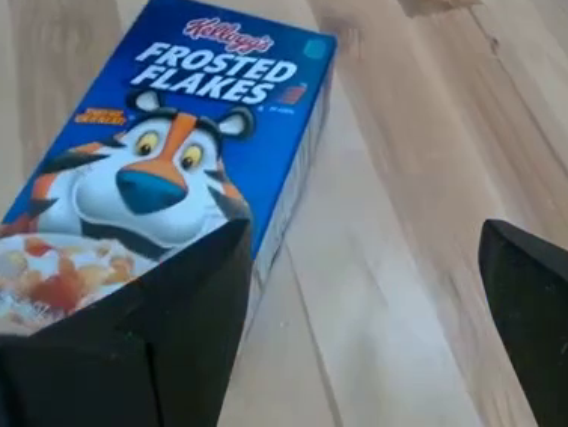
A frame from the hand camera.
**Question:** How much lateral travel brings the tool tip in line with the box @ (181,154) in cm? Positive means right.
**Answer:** -5.2

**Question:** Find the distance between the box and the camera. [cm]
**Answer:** 14.0

